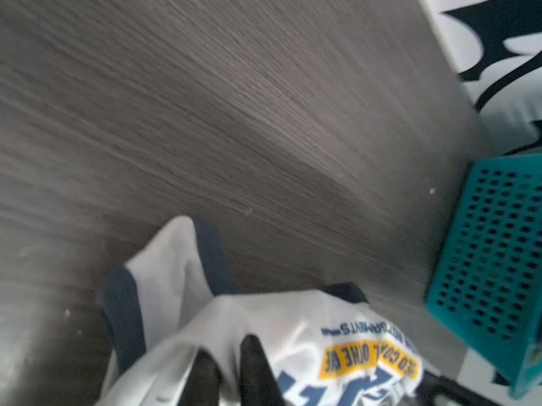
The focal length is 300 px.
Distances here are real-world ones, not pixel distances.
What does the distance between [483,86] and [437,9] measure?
0.138 metres

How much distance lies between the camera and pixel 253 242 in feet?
0.669

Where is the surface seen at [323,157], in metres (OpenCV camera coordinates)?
(0.037, -0.032, 0.232)

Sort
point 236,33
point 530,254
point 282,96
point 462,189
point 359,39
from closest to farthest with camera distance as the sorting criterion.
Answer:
point 236,33 → point 282,96 → point 359,39 → point 530,254 → point 462,189

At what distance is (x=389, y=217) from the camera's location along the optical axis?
32.0 cm

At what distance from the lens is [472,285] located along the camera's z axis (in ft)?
1.281

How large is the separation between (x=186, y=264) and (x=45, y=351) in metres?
0.076

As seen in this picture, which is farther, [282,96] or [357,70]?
[357,70]

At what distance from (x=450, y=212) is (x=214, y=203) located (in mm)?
355

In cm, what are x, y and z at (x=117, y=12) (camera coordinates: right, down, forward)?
(-6.6, -7.7, 11.7)

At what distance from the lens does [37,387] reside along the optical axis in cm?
13.1

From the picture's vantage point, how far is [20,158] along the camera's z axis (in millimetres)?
106

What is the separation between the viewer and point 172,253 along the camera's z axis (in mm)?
155

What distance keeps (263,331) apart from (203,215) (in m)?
0.086

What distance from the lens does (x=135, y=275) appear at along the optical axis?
0.142m

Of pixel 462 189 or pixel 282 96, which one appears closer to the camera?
pixel 282 96

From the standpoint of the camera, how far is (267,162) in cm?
19.5

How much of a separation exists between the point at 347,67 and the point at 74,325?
23.1 cm

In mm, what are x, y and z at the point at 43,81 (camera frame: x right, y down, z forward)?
(-91, -46, 105)

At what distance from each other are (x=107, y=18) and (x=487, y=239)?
42.8cm

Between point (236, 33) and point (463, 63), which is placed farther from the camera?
point (463, 63)

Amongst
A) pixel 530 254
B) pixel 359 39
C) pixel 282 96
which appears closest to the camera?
pixel 282 96

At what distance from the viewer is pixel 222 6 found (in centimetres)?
14.9
